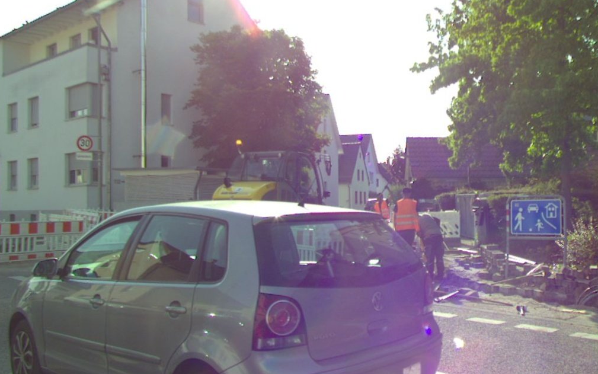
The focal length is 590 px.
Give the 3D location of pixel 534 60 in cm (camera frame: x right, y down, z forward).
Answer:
(514, -269, 1238)

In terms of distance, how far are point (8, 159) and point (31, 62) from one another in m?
5.22

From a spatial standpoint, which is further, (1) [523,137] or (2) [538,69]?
(1) [523,137]

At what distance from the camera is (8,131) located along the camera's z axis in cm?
3125

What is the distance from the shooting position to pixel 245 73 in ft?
84.6

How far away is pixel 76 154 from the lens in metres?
25.9

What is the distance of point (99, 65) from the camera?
78.1 ft

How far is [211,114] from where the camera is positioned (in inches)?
1015

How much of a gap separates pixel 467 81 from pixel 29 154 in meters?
22.6

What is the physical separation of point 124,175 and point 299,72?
28.4 ft

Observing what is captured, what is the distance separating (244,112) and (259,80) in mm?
1754

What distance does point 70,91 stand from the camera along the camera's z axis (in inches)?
1041

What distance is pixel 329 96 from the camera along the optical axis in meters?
27.5

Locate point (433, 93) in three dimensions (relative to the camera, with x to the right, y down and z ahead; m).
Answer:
(3.31, -2.22, 14.19)

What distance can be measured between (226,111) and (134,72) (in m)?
4.98

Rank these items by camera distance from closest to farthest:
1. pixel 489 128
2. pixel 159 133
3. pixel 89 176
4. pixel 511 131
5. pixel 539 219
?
pixel 539 219
pixel 511 131
pixel 489 128
pixel 89 176
pixel 159 133

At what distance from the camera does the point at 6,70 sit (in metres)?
31.9

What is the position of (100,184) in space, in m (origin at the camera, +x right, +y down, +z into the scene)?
(-7.41, -0.11, 23.65)

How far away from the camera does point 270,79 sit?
1020 inches

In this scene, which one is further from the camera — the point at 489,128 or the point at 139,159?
the point at 139,159

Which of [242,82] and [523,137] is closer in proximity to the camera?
[523,137]

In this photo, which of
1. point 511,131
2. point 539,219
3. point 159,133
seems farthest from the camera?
point 159,133

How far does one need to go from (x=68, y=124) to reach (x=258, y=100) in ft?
27.7
